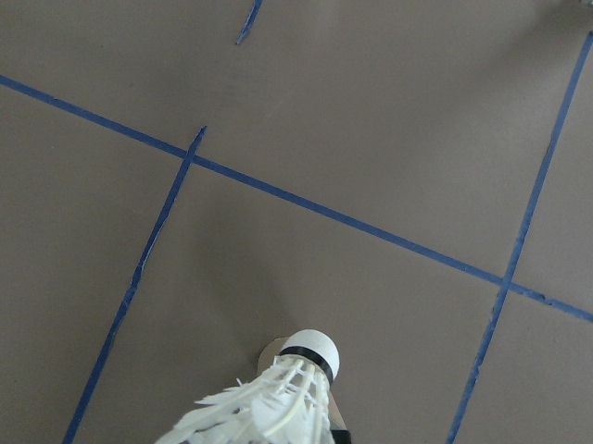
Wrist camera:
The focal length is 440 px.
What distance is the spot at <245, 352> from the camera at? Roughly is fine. 0.49 m.
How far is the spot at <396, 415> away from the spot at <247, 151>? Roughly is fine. 0.34 m.
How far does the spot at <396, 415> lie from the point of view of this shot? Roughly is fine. 0.49 m.
